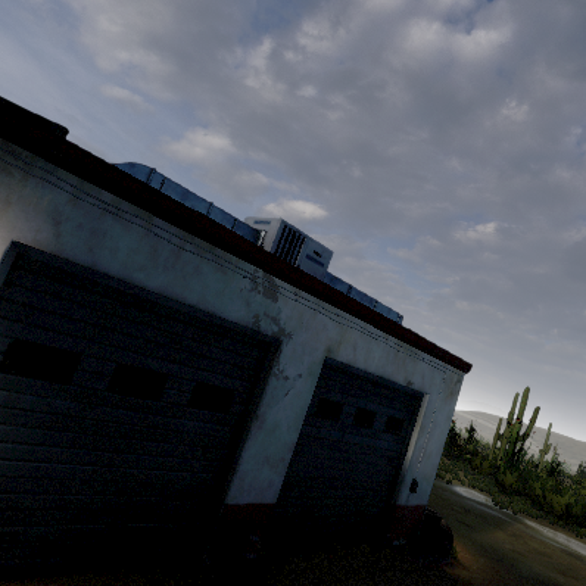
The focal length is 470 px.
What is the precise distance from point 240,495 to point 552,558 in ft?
45.1

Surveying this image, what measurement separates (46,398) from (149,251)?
184cm

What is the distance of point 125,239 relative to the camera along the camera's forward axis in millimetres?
5302

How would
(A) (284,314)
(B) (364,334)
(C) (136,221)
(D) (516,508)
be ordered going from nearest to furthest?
(C) (136,221), (A) (284,314), (B) (364,334), (D) (516,508)

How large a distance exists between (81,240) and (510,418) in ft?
124

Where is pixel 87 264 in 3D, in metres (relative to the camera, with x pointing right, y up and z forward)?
(-2.07, 0.30, 5.09)

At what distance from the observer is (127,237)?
5.31 meters

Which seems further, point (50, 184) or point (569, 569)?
point (569, 569)

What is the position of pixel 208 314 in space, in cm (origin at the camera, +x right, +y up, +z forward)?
(-106, -27, 625)

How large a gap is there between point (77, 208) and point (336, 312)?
163 inches

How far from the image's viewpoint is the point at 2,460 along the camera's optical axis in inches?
197

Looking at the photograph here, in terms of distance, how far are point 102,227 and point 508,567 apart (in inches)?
509

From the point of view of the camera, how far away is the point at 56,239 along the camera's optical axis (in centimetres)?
487

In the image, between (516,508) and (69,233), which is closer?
(69,233)

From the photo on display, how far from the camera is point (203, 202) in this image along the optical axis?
7.24 metres

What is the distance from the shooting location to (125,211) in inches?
206

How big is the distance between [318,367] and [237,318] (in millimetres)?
1857

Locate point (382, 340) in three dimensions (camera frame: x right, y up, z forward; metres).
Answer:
(1.68, -0.88, 8.61)

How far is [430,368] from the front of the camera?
9946 mm

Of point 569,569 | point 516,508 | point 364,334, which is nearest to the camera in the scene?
point 364,334

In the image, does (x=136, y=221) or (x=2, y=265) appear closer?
(x=2, y=265)

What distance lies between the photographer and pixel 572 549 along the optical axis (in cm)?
1797

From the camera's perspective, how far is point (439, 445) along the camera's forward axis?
10686 millimetres
